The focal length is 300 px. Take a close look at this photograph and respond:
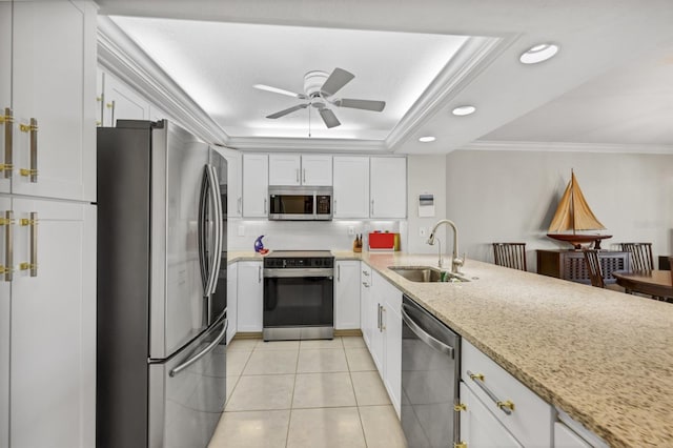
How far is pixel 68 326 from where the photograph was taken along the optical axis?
1043 millimetres

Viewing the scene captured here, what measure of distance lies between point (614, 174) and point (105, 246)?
243 inches

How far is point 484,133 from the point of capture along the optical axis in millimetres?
3031

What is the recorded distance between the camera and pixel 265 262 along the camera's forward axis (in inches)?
135

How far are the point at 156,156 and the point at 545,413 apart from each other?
5.36 feet

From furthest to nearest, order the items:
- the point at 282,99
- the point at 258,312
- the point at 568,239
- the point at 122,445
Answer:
the point at 568,239
the point at 258,312
the point at 282,99
the point at 122,445

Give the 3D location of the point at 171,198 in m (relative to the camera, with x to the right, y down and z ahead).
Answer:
(-0.76, -0.12, 1.38)

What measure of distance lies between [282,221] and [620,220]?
5043mm

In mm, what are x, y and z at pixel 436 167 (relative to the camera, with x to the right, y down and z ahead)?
(1330, -745, 3969)

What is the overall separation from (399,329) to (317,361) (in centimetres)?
135

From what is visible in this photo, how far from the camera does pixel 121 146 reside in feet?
4.41

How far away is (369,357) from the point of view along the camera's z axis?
303cm

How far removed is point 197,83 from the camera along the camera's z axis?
2.62 m

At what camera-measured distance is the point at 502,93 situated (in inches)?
80.7

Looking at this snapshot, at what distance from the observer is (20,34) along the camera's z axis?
890mm

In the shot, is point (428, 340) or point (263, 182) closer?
point (428, 340)

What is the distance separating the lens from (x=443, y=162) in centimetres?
398

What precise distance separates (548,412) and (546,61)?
70.1 inches

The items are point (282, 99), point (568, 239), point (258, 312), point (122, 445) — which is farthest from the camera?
point (568, 239)

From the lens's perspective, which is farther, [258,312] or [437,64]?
[258,312]

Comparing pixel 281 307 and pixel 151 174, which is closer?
pixel 151 174

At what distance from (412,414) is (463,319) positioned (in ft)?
2.55

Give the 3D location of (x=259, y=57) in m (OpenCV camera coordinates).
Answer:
(-0.57, -1.22, 2.20)
